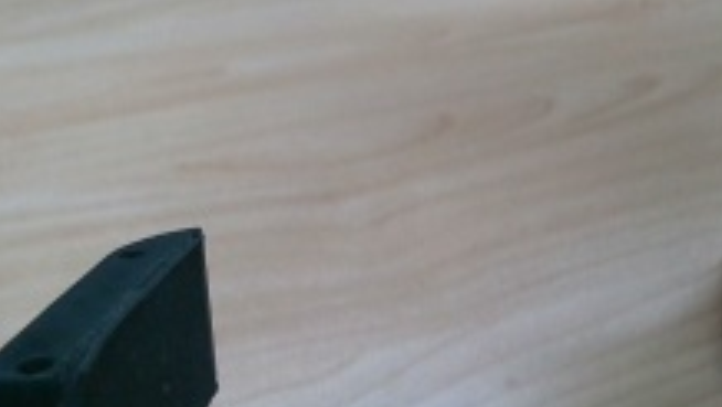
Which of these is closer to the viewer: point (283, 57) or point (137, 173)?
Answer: point (137, 173)
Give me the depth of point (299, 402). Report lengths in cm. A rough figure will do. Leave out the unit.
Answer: 18
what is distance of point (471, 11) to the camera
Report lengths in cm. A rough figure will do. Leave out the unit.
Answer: 33
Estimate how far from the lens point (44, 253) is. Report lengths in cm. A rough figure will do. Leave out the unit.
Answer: 22
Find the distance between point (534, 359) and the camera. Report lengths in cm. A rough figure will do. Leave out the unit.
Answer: 19
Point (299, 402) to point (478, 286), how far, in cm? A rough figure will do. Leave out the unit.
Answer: 6
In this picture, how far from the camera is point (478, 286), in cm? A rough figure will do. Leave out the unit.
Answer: 21
